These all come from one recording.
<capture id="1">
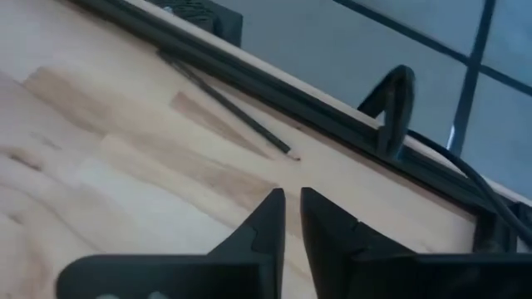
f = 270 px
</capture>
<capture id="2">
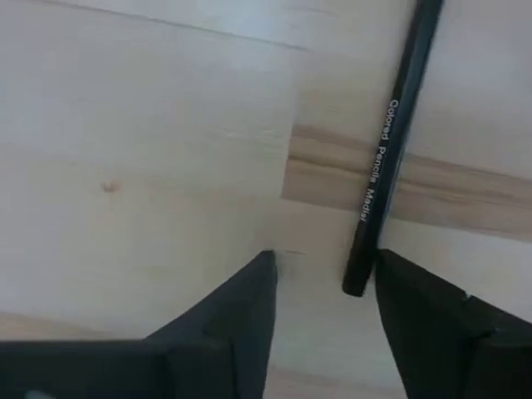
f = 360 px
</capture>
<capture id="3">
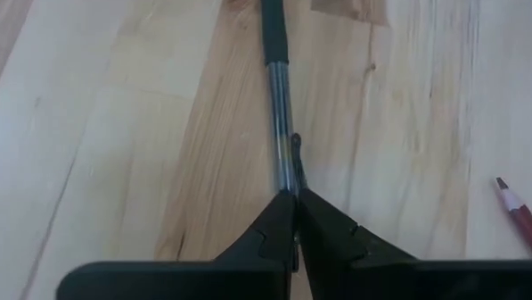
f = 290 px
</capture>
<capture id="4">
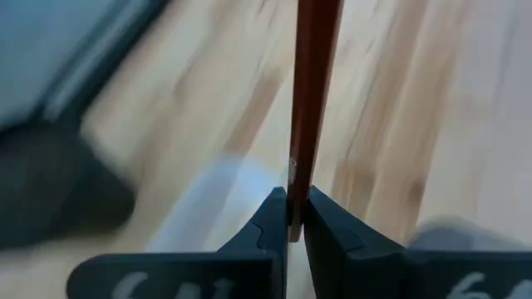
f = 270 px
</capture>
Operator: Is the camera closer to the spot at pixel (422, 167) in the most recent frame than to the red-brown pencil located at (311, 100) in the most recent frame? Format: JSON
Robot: {"result": false}
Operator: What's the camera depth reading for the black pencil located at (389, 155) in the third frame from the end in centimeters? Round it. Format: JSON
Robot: {"result_cm": 10}
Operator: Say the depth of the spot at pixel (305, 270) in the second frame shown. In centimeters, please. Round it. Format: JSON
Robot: {"result_cm": 12}
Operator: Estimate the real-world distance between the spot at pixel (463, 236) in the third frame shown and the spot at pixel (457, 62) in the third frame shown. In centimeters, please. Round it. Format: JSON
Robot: {"result_cm": 8}
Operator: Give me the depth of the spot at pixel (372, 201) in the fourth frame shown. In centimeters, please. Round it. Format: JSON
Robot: {"result_cm": 26}
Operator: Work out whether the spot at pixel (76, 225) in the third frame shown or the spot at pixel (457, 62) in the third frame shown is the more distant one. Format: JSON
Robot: {"result": "spot at pixel (457, 62) in the third frame shown"}
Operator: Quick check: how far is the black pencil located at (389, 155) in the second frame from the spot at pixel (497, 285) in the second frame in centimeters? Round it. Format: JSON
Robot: {"result_cm": 6}
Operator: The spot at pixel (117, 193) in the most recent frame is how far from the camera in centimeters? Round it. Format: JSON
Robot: {"result_cm": 28}
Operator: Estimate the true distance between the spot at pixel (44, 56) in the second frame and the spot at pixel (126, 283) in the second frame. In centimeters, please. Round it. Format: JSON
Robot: {"result_cm": 7}
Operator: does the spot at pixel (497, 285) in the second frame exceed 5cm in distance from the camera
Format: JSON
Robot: {"result": true}
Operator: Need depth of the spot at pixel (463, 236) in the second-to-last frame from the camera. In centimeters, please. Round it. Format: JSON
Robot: {"result_cm": 13}
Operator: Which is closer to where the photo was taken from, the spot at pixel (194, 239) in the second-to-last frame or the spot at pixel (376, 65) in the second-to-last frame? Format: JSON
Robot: {"result": "spot at pixel (194, 239) in the second-to-last frame"}
